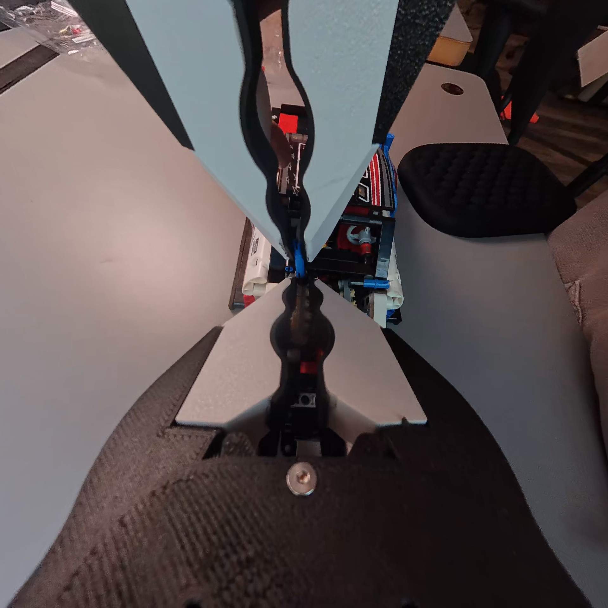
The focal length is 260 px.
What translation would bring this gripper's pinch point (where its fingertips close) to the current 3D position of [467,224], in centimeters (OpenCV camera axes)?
(15.4, -6.0, 8.8)

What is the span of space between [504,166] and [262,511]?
0.381m

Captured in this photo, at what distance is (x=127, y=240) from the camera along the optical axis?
20.1 cm

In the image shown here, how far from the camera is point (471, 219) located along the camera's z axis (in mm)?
240

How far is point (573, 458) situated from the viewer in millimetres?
166

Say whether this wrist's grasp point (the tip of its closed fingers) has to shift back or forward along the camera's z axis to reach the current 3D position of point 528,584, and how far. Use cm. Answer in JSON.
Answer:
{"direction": "back", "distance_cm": 11.4}

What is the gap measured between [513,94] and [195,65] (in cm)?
132.1

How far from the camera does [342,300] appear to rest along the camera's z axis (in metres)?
0.112

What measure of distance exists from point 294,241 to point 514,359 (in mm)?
193

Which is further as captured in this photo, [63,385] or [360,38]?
[63,385]

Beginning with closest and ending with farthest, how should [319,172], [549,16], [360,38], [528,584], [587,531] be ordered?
[528,584]
[360,38]
[319,172]
[587,531]
[549,16]

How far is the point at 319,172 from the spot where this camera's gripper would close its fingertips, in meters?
0.072

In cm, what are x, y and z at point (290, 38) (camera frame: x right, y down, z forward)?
(-0.3, -6.4, 6.2)

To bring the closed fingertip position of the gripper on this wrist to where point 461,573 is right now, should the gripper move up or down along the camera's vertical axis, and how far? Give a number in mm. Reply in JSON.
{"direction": "down", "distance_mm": 56}

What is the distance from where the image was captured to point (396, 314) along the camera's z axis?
18.2 centimetres

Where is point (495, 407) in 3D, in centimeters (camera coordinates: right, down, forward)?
(13.2, 7.1, 17.6)

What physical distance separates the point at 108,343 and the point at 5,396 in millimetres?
54

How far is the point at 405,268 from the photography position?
0.734ft

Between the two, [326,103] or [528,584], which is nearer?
[528,584]

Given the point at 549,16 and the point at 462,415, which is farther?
the point at 549,16

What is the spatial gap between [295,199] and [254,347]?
0.093 metres

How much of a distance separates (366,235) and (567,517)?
0.671ft

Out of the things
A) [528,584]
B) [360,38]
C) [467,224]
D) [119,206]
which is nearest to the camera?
[528,584]

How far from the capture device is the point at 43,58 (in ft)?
0.998

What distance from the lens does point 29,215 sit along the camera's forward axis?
20.0 centimetres

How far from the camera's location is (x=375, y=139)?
0.079 meters

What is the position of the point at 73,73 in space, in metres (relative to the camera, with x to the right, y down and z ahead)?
(-0.268, -0.269, 0.297)
